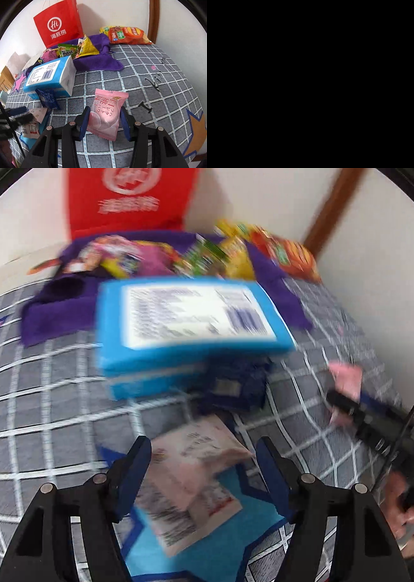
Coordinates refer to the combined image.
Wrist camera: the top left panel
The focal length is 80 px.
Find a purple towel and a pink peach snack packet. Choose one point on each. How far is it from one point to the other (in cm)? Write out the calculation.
Purple towel: at (98, 62), depth ≈ 19.6 cm
Pink peach snack packet: at (107, 113), depth ≈ 10.1 cm
Offset in the image plane ≈ 10.2 cm
Depth offset = 19.6 - 10.1 = 9.5 cm
Straight-line distance = √(offset in the image plane² + depth offset²) = √(10.2² + 9.5²) = 13.9 cm
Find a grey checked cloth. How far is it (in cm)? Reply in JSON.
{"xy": [149, 80], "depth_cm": 17.4}
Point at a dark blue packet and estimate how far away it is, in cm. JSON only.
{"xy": [47, 99], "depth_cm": 13.3}
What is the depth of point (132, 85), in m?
0.169
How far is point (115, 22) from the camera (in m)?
0.366
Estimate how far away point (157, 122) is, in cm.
11.4
